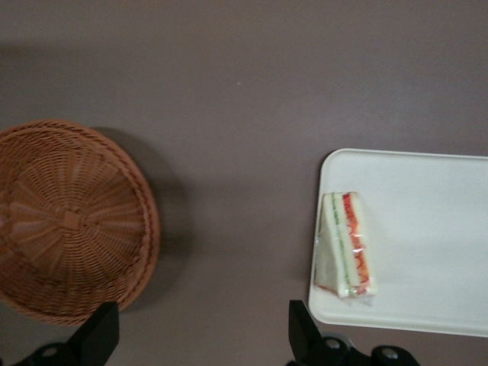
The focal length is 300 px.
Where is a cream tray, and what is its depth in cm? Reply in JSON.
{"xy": [427, 221], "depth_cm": 42.6}
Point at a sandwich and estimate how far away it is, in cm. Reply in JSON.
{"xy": [349, 244], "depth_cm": 37.4}
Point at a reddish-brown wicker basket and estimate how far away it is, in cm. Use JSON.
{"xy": [69, 221], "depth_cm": 44.6}
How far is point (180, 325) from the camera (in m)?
0.474
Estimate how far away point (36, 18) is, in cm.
42.6
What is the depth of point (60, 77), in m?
0.434
